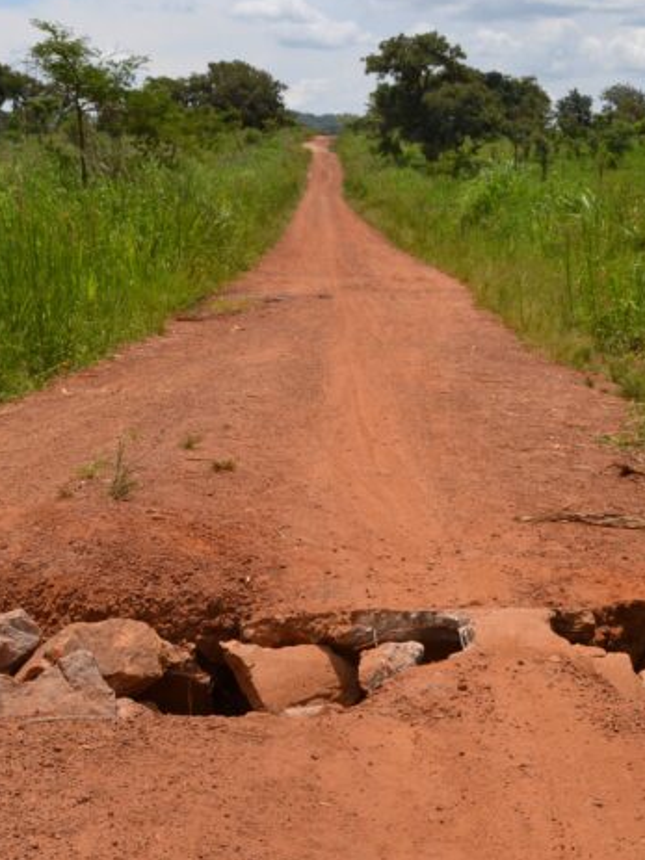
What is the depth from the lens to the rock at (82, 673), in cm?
391.1
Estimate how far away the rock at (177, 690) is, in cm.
431.2
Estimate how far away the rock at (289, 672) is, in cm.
406.6
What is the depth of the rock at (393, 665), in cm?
396.1
